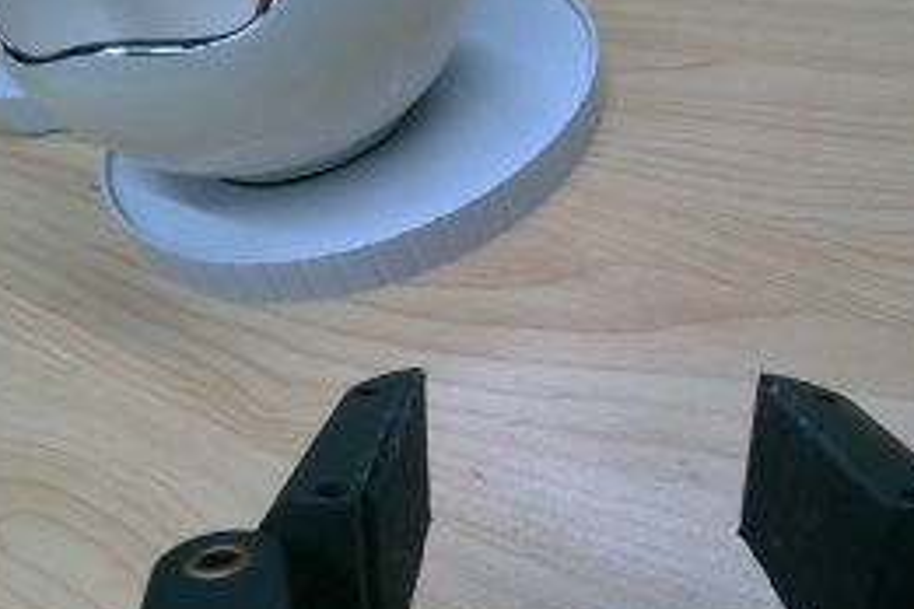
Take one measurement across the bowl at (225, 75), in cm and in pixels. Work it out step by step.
Physical size: about 10.0 cm
Edge pixels: (19, 84), (428, 84)
Apparent size = 428 - 19 = 409 px
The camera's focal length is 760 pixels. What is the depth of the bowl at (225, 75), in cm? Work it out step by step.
Distance = focal length * physical size / apparent size = 760 * 10.0 / 409 = 18.6 cm
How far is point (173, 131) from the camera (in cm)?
18.4
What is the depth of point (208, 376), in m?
0.204
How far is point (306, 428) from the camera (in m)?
0.188
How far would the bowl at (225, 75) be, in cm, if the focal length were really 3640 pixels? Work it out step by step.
Distance = focal length * physical size / apparent size = 3640 * 10.0 / 409 = 89.0 cm
